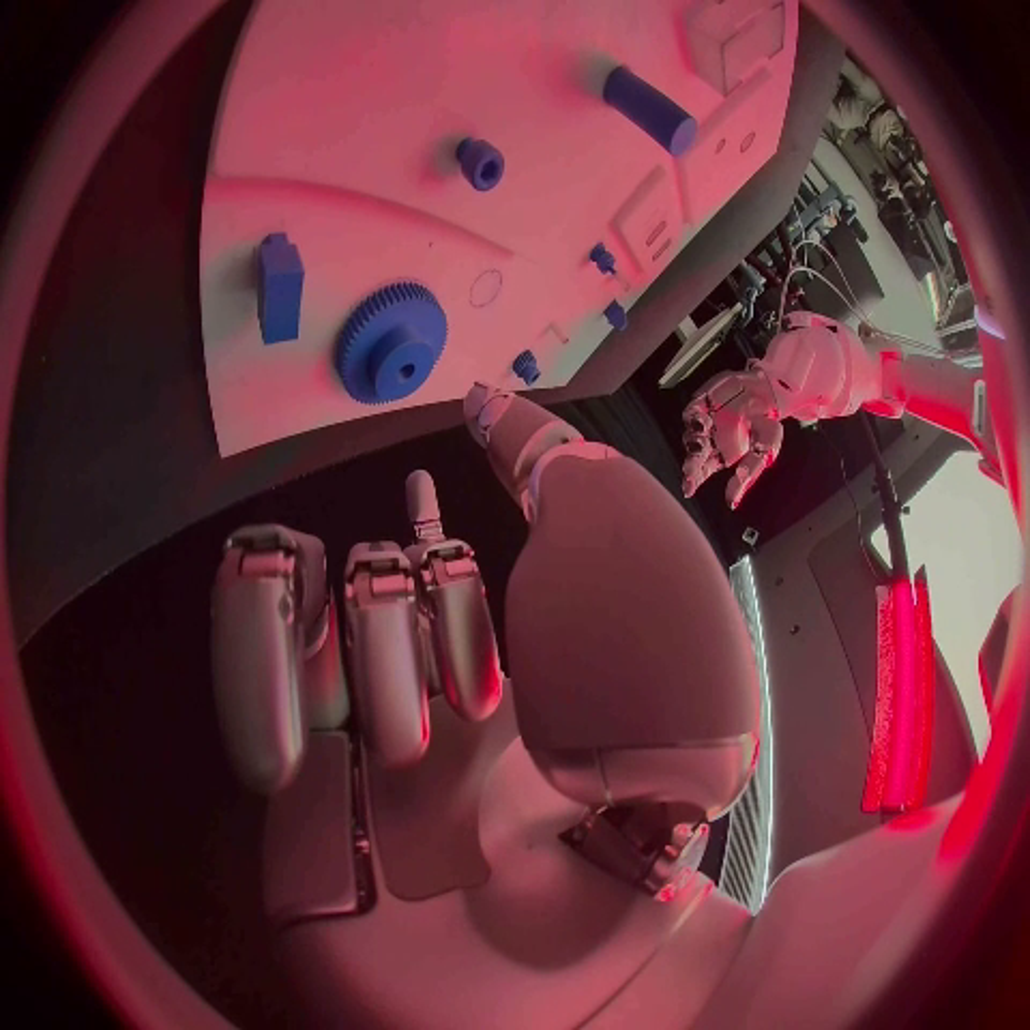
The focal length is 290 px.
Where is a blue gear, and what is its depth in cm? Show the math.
Pixel: (395, 337)
Edge pixels: (348, 387), (434, 301)
Size in the image = √((434 - 348)² + (387 - 301)²) = 122 px
Actual size ≈ 5.6 cm
Distance from the camera = focal length · actual size / size in the image = 290 · 5.6 / 122 = 13.3 cm
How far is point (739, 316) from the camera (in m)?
1.068
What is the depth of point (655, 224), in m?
0.175
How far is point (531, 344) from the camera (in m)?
0.249
